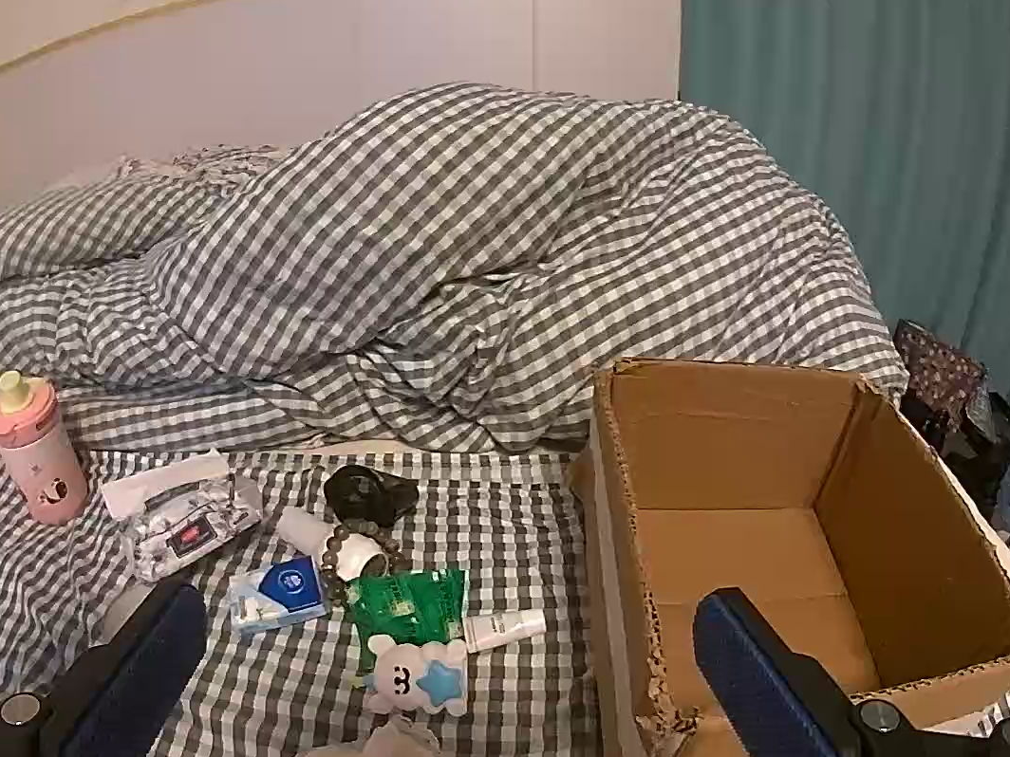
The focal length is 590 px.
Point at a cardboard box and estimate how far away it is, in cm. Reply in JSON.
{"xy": [788, 484], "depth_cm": 44.1}
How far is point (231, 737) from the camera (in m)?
0.328
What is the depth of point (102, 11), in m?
1.004
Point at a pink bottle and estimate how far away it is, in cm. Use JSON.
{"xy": [24, 424], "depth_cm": 44.3}
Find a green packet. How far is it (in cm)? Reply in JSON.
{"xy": [419, 608], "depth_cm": 38.6}
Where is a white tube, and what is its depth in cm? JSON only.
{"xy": [514, 625], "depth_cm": 39.0}
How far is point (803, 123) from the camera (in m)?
1.166
